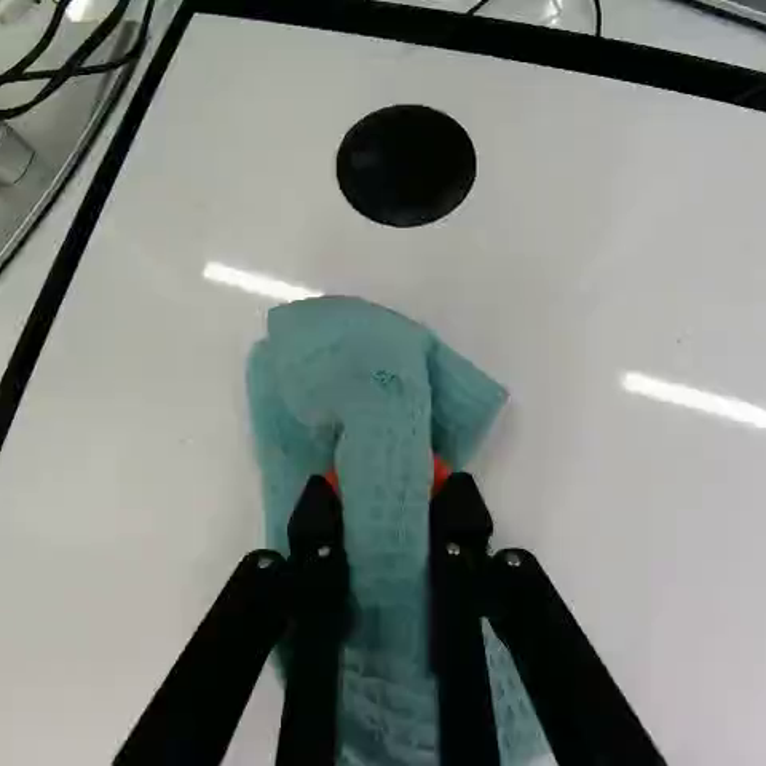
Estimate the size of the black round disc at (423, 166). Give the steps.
Actual span ≈ 8.8 cm
Edges: (337, 166), (474, 166)
Apparent span = 474 - 337 = 137 px
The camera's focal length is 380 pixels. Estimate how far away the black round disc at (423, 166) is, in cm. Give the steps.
Depth = focal length × actual span / apparent span = 380 × 8.8 / 137 = 24.4 cm
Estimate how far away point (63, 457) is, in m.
0.217
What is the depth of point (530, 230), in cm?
23.1
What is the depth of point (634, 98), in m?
0.244
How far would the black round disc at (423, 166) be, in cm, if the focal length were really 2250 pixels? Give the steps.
Depth = focal length × actual span / apparent span = 2250 × 8.8 / 137 = 144.5 cm
